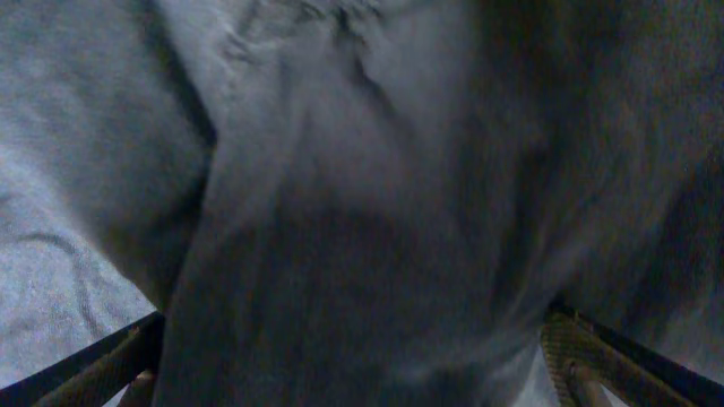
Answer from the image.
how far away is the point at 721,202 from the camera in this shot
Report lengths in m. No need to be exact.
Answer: 0.09 m or so.
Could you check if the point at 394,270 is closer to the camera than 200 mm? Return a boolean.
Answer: True
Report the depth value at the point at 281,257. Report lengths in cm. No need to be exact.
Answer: Close to 9 cm.
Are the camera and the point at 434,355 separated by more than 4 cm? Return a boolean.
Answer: True
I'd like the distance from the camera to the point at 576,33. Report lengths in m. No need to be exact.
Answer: The camera is 0.08 m from the point at 576,33.
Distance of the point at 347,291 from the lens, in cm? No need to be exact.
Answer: Maybe 9 cm.
